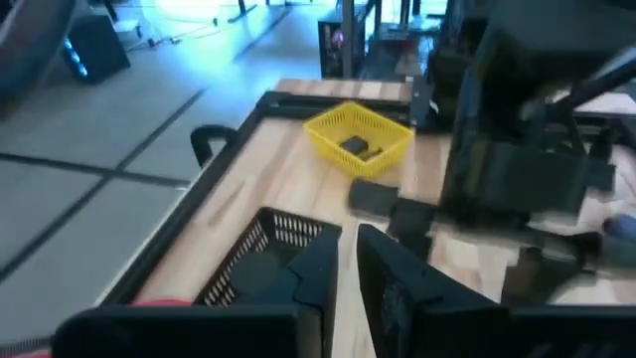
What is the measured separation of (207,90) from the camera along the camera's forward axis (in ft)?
9.22

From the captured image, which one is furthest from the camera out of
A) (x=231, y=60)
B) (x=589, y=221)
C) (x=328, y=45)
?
(x=231, y=60)

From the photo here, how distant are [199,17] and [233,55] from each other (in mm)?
1527

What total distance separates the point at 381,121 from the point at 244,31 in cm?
391.3

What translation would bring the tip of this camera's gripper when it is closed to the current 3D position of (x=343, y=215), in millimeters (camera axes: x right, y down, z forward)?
(23, 29, 358)

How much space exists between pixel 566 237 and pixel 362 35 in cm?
227.5

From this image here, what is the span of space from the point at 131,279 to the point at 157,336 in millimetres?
431

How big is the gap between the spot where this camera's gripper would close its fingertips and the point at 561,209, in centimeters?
12.0

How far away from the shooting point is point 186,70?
10.443 ft

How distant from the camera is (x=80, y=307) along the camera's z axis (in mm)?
1355

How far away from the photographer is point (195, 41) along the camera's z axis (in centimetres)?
377.6

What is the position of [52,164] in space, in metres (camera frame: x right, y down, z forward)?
(-1.821, -0.120, 2.161)

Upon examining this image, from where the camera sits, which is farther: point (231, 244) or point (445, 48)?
point (445, 48)

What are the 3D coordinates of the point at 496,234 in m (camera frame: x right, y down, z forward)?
(0.117, 0.035, 0.213)

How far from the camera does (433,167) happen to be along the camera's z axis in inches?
20.78

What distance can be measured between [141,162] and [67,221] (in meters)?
0.54

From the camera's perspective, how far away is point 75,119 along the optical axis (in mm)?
2601

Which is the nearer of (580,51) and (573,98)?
(580,51)

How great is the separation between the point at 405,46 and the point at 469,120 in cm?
264.1

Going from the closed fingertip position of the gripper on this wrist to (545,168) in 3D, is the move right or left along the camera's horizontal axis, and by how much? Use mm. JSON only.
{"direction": "right", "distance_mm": 102}

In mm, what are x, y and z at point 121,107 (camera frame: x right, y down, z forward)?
(-1675, -627, 2693)

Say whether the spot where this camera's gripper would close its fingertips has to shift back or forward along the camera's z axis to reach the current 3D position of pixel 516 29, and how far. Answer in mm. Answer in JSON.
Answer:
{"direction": "forward", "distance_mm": 46}

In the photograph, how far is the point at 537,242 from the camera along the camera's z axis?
20.6 centimetres

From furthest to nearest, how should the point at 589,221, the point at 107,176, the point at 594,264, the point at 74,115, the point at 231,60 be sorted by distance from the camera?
the point at 231,60 → the point at 74,115 → the point at 107,176 → the point at 589,221 → the point at 594,264

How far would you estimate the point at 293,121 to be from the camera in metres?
0.67

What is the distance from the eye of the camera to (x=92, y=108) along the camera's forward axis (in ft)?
8.95
